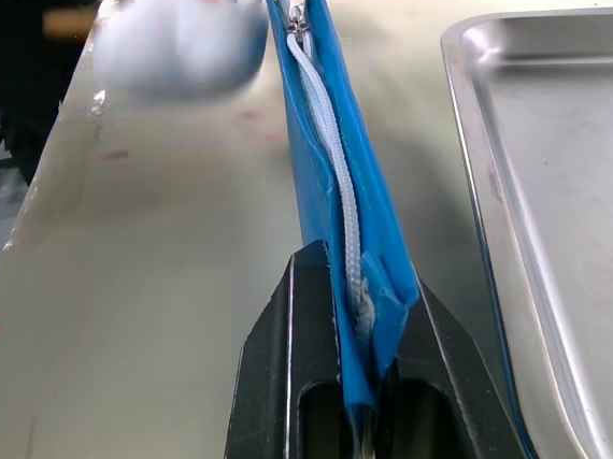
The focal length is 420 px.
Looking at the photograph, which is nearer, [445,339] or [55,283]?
[445,339]

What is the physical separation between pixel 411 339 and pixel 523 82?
0.223 meters

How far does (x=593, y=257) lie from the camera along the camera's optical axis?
0.152 metres

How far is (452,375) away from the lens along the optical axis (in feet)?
0.198

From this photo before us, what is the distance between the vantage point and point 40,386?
5.54 inches

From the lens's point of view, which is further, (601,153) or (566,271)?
(601,153)

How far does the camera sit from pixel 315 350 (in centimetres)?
6.2

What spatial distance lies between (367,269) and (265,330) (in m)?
0.019

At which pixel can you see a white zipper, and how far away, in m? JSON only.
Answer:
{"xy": [328, 142], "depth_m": 0.091}

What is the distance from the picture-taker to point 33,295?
169mm

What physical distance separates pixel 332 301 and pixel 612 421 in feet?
0.317

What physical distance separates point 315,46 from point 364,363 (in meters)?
0.091

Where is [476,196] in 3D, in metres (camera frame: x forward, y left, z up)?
(0.150, -0.060, 0.012)

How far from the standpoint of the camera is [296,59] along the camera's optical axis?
11.5 cm

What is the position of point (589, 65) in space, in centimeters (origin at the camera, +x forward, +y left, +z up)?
(24.2, -16.3, 9.5)

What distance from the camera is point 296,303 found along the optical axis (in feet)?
0.226

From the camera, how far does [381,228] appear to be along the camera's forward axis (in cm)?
7.2
